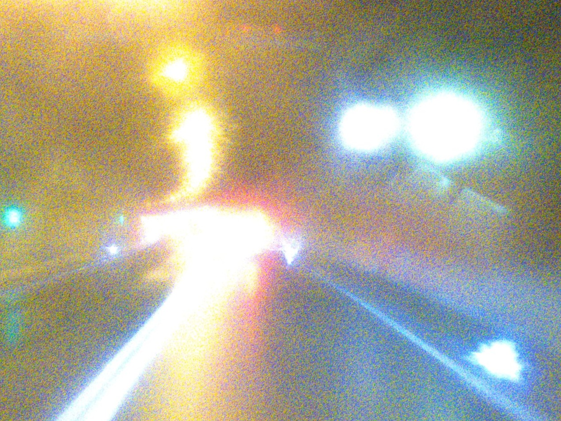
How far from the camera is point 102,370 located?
23.9ft

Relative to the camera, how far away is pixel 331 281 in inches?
731

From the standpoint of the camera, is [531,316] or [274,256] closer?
[531,316]

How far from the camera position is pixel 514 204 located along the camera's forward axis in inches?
414

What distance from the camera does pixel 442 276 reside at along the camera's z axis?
1370 cm

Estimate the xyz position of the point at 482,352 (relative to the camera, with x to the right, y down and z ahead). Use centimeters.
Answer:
(219, 147, 785)

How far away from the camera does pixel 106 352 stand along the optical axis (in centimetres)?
758

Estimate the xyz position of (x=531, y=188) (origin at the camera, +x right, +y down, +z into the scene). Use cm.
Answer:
(356, -29, 1028)

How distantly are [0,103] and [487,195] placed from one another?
12.3 m

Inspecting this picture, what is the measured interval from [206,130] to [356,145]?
10507 mm

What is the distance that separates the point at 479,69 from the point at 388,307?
4.00 m

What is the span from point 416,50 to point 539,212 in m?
5.04

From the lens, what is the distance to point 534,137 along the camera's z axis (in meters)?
9.88

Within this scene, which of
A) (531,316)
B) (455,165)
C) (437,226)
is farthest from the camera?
(437,226)

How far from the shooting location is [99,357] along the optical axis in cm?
770

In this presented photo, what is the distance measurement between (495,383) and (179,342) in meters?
3.85

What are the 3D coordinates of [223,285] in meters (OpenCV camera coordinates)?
(-2.30, 2.90, 29.15)

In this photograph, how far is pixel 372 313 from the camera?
12.3 meters

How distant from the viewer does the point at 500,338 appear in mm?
8772

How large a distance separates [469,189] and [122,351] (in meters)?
7.43

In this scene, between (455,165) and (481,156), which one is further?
(455,165)

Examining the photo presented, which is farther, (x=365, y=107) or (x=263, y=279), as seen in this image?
(x=263, y=279)

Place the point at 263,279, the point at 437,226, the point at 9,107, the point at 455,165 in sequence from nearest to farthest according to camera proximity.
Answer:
the point at 455,165
the point at 437,226
the point at 9,107
the point at 263,279
